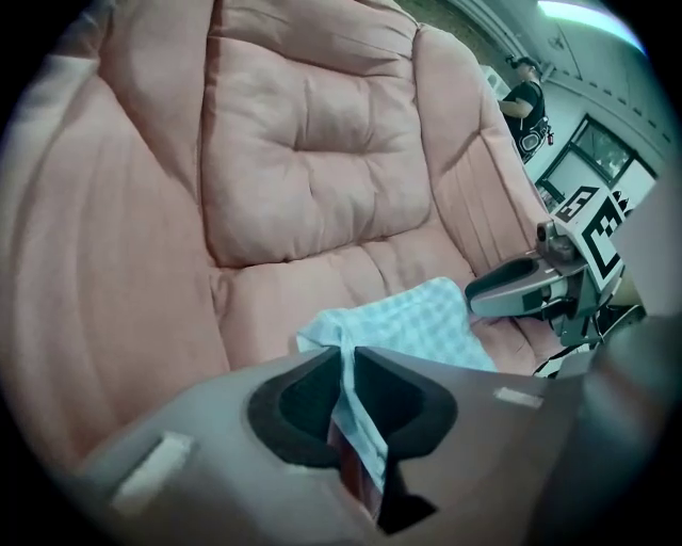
<question>the depth at pixel (467,161), in inches?</question>
<answer>8.4</answer>
<question>How much is the distance from pixel (380,369) to pixel (234,320), in inches?</question>
<answer>4.8</answer>
<question>Hey, which is nearer the camera, pixel (380,369) or pixel (234,320)?</question>
<answer>pixel (380,369)</answer>
<question>Depth to pixel (407,223), please. (Unit: inches)</question>
<answer>10.7</answer>
<question>What is the direct line distance between pixel (223,237) and pixel (407,223), in inches?</question>
<answer>10.8</answer>
<question>What's the length of the vector from pixel (467,161) to pixel (442,224), in inches?</question>
<answer>5.0</answer>
<question>How far does pixel (212,161) lie from the point of view of this shot, in inches?</question>
<answer>4.7</answer>
<question>So how far away from us is pixel (442,224) in this picture, in inches?</question>
<answer>10.4</answer>
